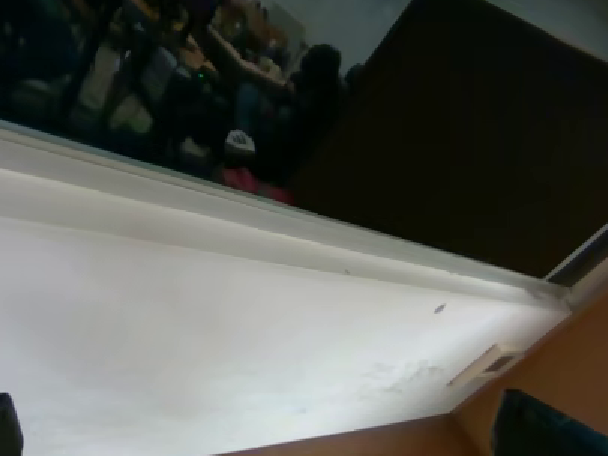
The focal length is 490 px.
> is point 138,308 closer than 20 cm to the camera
no
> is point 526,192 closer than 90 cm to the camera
yes
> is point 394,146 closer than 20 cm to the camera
no
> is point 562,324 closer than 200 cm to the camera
yes
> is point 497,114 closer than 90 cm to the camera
yes
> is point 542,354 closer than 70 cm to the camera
no
